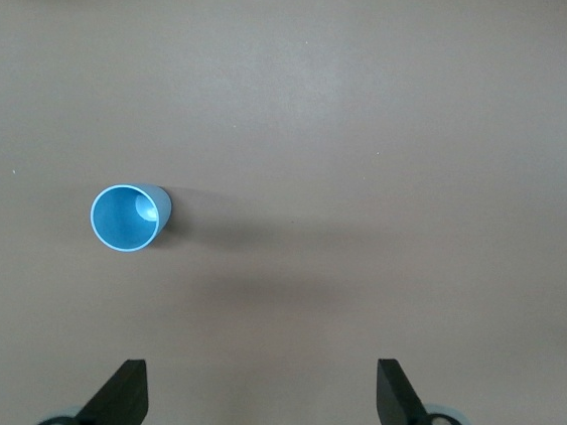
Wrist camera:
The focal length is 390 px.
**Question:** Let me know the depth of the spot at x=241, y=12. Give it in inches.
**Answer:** 19.7

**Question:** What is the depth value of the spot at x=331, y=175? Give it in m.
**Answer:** 0.547

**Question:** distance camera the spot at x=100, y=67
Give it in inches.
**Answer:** 20.1

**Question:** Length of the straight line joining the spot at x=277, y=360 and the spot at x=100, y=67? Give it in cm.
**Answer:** 48.8

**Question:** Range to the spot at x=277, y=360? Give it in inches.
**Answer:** 23.9

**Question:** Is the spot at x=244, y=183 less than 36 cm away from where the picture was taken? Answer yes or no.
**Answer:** No

